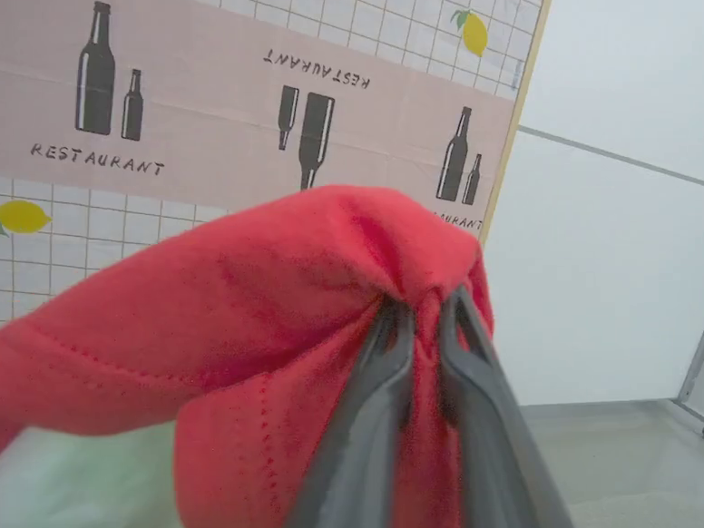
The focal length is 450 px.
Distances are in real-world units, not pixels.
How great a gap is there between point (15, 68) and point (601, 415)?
5.877ft

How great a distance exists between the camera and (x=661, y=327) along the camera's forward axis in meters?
1.387

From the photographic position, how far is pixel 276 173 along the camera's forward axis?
78.2 centimetres

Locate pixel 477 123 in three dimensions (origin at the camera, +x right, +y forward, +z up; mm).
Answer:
(245, 837, 275)

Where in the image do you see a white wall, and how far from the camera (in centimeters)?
(647, 226), 124.4 centimeters

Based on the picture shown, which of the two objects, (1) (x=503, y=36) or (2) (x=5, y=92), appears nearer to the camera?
(2) (x=5, y=92)

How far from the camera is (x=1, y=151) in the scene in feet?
2.259

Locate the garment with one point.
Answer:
(239, 317)

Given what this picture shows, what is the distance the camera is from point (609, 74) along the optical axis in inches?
42.38

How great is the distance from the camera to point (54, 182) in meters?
0.716

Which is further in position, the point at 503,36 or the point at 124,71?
the point at 503,36

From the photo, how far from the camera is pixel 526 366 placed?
128.6 centimetres

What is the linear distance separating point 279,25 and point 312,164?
221 millimetres

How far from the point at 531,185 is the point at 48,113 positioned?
98.8 cm

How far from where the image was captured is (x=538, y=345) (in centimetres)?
127.1

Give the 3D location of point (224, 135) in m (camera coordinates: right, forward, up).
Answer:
(-0.203, 0.746, 0.209)

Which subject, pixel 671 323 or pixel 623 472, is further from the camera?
pixel 671 323

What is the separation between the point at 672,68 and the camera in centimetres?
109.6

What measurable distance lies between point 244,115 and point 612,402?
159.7 cm
